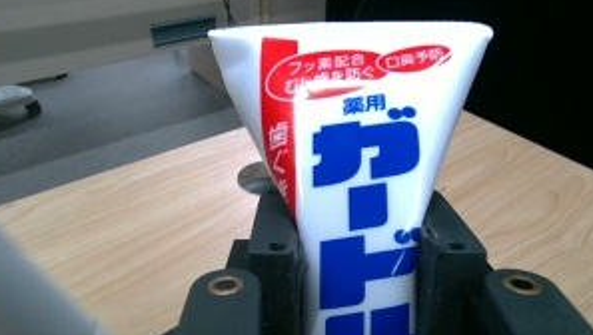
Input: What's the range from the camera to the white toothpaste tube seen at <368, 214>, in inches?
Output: Approximately 3.3 in
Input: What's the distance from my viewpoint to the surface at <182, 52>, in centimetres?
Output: Approximately 210.1 cm
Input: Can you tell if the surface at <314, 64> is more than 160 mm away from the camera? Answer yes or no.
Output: No
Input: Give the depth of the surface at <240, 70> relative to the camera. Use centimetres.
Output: Approximately 8.6 cm
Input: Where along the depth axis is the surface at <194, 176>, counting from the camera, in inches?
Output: Approximately 14.4 in
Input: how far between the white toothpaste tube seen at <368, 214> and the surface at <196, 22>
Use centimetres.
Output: Approximately 136.5 cm
